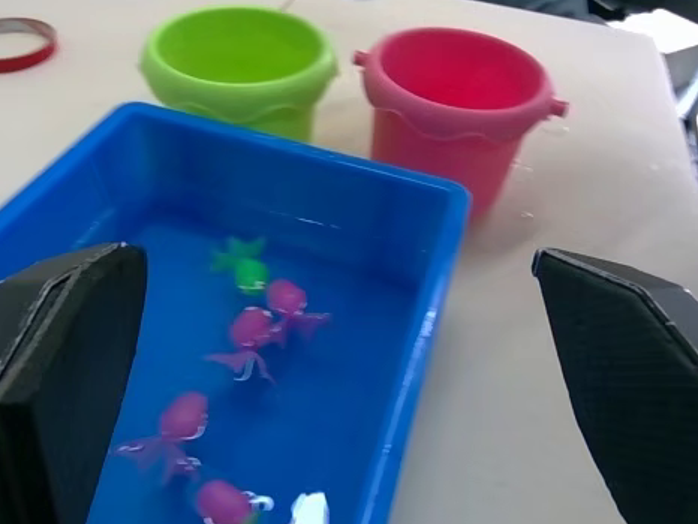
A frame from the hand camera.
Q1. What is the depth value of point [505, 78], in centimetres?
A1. 41

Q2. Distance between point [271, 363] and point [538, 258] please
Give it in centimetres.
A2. 20

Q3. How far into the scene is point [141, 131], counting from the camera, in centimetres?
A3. 33

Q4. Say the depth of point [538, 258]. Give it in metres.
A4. 0.10

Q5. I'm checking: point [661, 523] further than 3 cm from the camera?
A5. yes

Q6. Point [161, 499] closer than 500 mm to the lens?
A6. yes

